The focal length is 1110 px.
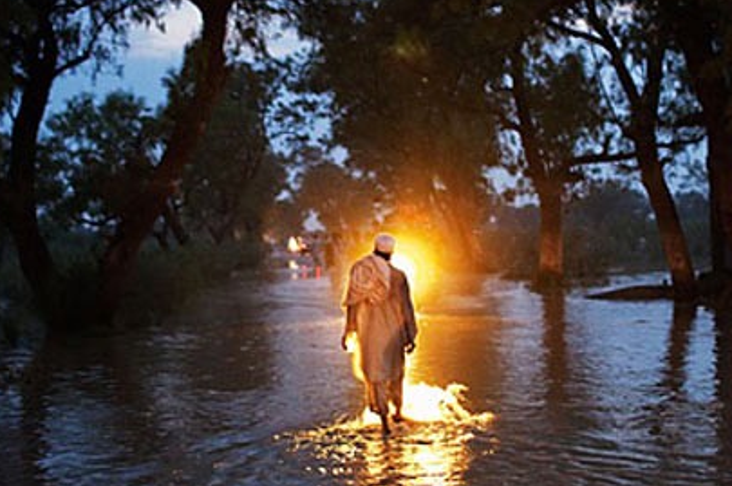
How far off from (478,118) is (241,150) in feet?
73.6

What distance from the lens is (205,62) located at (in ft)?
72.8

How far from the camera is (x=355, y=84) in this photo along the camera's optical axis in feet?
105

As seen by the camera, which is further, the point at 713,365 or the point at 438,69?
the point at 438,69

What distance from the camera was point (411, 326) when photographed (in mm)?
11338

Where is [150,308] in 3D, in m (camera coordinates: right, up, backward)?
(-5.61, -1.71, -29.45)

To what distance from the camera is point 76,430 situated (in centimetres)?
1180

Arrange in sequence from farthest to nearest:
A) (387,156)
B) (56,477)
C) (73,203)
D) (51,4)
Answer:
(387,156) > (73,203) > (51,4) > (56,477)

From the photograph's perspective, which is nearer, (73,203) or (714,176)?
(714,176)

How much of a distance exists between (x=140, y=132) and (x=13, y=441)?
40.0 metres

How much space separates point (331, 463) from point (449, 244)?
61145mm

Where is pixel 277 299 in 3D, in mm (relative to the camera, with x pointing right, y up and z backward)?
(-3148, -2007, -39948)

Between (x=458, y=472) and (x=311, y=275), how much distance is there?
180 ft

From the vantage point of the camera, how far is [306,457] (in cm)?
975

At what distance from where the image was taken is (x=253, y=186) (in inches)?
3065

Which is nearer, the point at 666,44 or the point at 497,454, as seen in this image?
the point at 497,454

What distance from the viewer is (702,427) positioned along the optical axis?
10.7 metres

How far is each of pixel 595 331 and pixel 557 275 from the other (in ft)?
54.5

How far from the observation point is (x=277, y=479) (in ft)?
29.3

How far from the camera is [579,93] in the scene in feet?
114

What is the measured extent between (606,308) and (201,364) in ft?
46.3

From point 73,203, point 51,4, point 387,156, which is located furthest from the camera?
point 387,156

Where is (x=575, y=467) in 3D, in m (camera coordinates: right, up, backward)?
(1.72, -1.85, -9.02)
